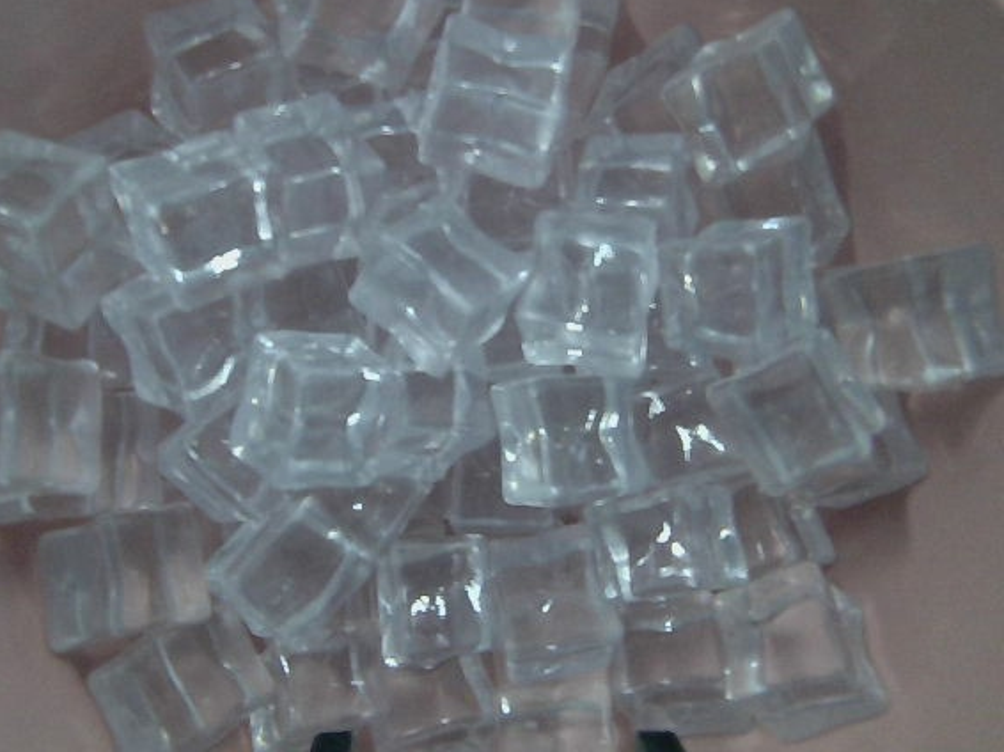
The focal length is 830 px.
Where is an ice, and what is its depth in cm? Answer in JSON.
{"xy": [123, 573], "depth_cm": 15.8}
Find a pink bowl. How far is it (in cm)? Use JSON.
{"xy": [23, 43], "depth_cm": 14.0}
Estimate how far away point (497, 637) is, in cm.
16.3
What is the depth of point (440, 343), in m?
0.154
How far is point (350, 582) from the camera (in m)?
0.162
